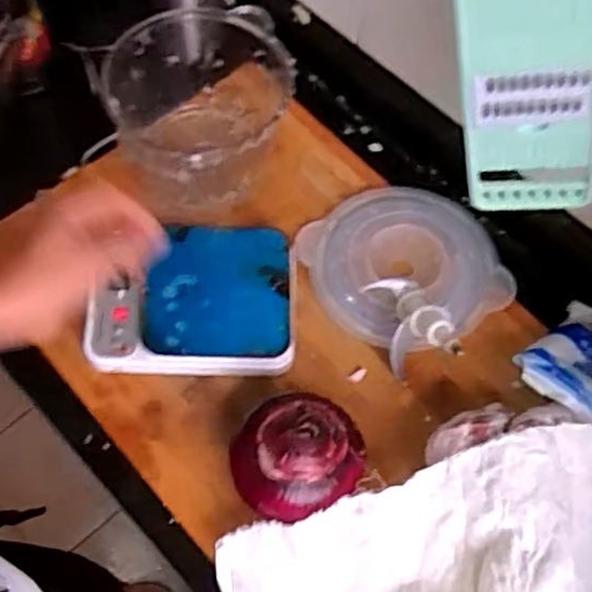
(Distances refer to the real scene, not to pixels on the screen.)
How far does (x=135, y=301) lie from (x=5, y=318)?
0.21 m

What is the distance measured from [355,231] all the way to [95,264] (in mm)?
318

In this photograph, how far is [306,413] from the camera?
0.56 metres

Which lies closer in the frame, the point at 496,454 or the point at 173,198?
the point at 496,454

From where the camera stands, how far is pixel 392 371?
26.05 inches

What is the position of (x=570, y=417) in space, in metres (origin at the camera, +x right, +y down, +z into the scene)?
(0.229, 0.104, 0.584)

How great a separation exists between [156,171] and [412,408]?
1.116ft

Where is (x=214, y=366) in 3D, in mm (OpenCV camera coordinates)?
(-76, 68, 640)

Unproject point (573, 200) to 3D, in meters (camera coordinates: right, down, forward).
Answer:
(0.227, -0.074, 0.603)

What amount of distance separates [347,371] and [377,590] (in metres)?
0.20

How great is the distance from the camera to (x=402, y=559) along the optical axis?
0.55 metres

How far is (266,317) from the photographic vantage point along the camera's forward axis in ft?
2.14

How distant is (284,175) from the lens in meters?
0.77

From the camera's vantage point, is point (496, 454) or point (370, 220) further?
point (370, 220)

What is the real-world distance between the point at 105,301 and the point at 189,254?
0.303 feet

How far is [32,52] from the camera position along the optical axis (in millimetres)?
745

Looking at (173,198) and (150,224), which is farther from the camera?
(173,198)

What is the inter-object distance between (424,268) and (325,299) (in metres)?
0.10

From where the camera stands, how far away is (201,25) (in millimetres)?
794

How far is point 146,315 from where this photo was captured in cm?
64.3

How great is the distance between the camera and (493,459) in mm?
544
